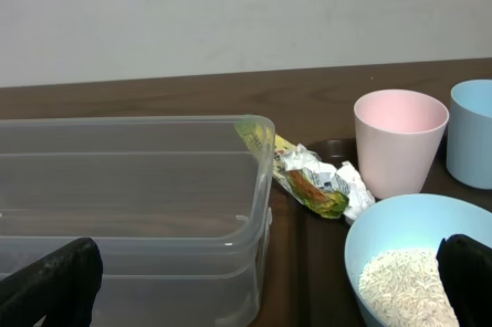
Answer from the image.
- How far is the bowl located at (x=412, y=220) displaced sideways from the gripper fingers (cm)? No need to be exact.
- right by 11 cm
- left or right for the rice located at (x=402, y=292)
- right
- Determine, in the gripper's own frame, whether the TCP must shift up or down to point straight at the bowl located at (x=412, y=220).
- down
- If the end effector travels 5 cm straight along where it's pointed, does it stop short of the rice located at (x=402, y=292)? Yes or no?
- yes
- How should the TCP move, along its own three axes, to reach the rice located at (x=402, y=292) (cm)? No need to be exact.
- right by 9 cm / down by 13 cm / forward by 10 cm
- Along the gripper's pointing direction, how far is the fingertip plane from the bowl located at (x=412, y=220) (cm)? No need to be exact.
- ~14 cm
